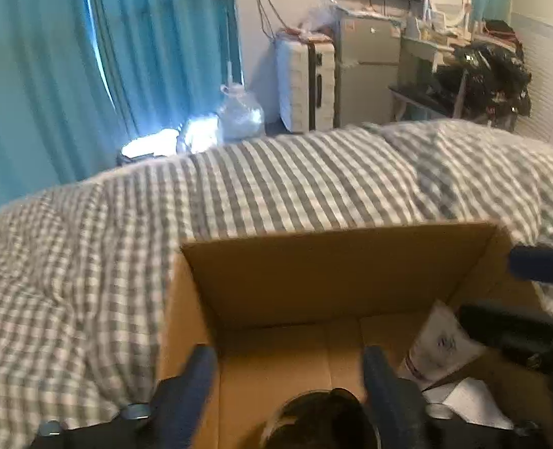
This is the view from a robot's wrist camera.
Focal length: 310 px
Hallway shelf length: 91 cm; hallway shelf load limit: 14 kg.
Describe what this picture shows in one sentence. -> A cardboard box with a few items inside sits on a checkered fabric surface, with dark gripper parts in front and a room with blue curtains behind.
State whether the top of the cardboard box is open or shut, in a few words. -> It is open.
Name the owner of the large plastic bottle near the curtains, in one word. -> Unknown
does the bed @ x=45, y=290 sit further than 14 cm away from the lens
(yes/no) -> Yes
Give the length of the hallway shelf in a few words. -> 91 cm
